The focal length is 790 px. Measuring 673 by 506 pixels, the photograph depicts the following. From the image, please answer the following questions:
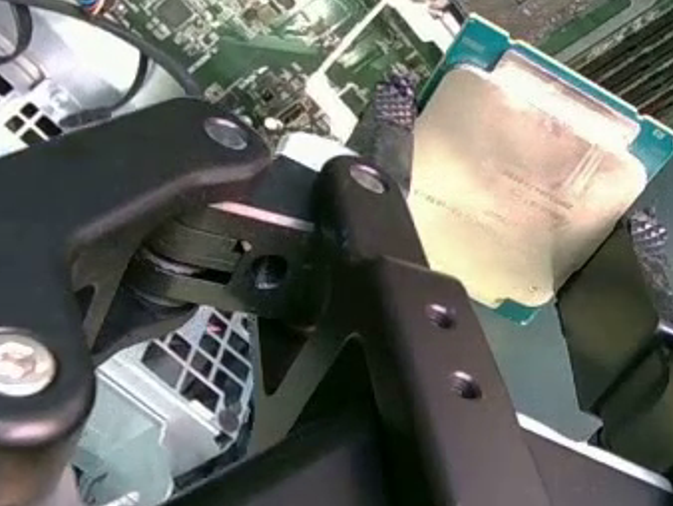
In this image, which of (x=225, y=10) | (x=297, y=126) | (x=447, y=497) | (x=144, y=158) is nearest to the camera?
(x=447, y=497)

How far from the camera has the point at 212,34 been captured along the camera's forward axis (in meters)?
0.33

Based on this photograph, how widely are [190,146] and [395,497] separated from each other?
0.169ft

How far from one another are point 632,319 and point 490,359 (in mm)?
57

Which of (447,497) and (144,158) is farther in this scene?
(144,158)

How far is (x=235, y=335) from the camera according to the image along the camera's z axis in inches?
15.46

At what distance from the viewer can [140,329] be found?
0.333 feet

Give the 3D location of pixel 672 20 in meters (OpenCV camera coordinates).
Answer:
(0.130, -0.090, 0.292)

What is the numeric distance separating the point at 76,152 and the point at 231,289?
27mm

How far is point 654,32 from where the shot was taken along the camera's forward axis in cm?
29.6

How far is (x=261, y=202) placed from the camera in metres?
0.11

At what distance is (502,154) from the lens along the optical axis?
0.14 m

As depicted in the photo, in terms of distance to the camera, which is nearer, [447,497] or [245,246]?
[447,497]

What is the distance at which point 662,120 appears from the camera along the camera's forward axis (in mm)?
316

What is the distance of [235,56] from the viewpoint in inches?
13.09

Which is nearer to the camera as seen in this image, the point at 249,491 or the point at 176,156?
the point at 249,491

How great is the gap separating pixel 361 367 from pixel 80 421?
0.03 metres

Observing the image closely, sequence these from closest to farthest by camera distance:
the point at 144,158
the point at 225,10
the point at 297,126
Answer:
1. the point at 144,158
2. the point at 225,10
3. the point at 297,126

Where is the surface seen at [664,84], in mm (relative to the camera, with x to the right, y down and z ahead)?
(133, -69, 307)

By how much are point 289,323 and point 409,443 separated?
0.140 feet

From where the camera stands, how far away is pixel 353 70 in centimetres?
32.8

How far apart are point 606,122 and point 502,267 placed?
34mm

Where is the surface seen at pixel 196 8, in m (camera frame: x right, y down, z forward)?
(-0.055, -0.097, 0.324)
